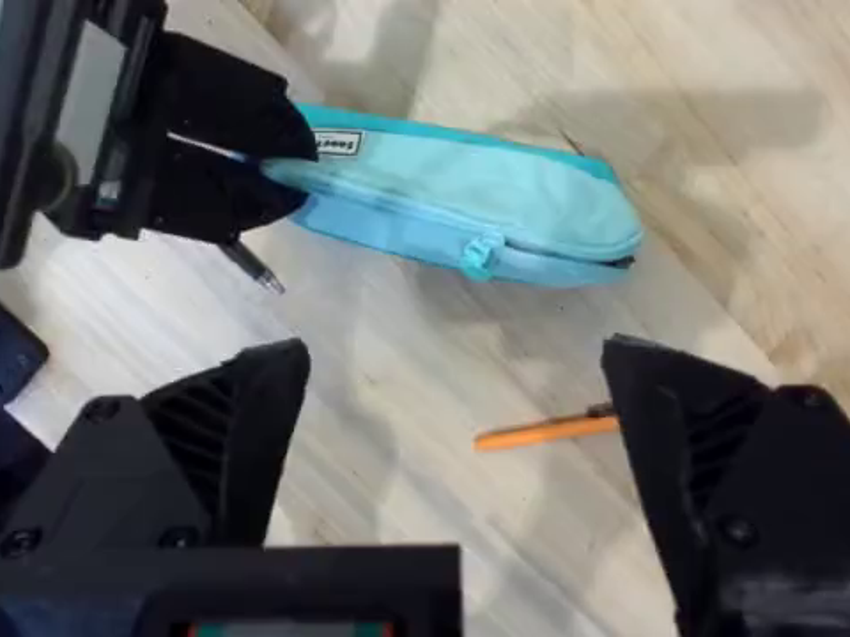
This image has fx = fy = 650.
### how far is it the small white label at column 339, row 142 to the bag at column 500, row 209
Give it in mm. Return JSON.
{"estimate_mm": 106}

### If I'm looking through this camera, how far away is the small white label? Give it in mm. Return JSON.
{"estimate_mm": 375}

### What's the physical length of the bag? Give it in mm. Return JSON.
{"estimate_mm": 200}

